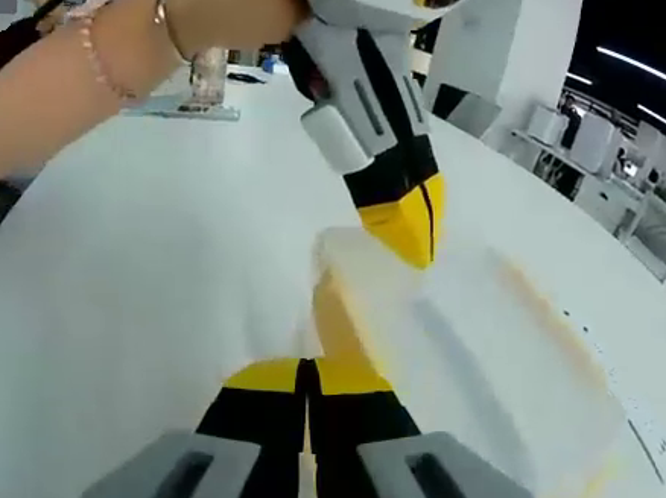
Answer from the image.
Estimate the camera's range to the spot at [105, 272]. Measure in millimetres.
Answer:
About 205 mm from the camera.
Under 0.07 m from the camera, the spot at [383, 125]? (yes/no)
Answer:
no
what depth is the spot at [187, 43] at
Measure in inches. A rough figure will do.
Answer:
That's 5 in.
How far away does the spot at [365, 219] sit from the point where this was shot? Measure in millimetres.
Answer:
About 152 mm from the camera.
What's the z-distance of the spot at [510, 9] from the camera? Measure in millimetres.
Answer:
I'd estimate 1892 mm.
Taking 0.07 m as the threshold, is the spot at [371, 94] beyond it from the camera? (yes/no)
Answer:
yes
